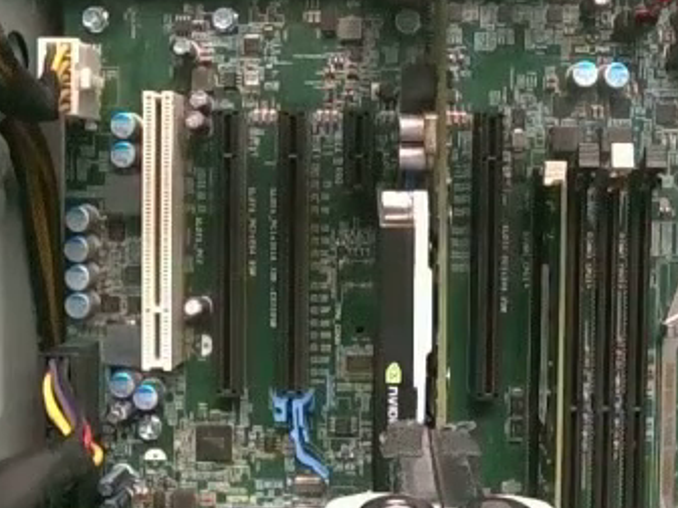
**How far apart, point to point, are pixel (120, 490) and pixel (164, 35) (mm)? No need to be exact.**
I'd say 147 mm.

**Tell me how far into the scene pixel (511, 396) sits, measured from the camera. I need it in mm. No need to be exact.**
254 mm or so.

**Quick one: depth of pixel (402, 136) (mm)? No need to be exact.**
The depth is 188 mm.

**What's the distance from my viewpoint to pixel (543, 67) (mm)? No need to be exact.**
About 247 mm.

